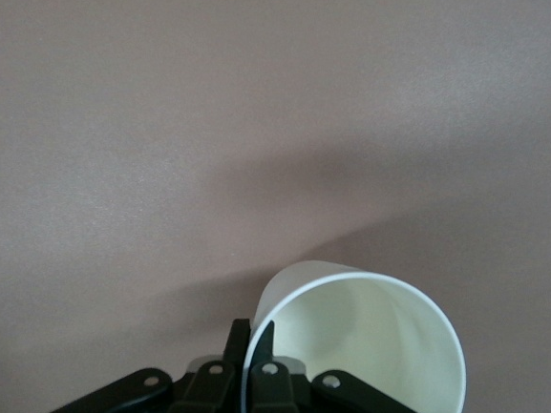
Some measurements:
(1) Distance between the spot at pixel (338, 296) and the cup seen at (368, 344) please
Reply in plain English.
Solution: That's roughly 0.028 m.
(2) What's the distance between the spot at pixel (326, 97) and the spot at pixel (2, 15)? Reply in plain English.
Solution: Roughly 0.193 m.
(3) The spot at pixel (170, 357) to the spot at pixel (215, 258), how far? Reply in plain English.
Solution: approx 0.070 m
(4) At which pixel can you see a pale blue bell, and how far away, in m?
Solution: This photo doesn't show any pale blue bell.
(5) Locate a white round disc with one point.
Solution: I don't see a white round disc.
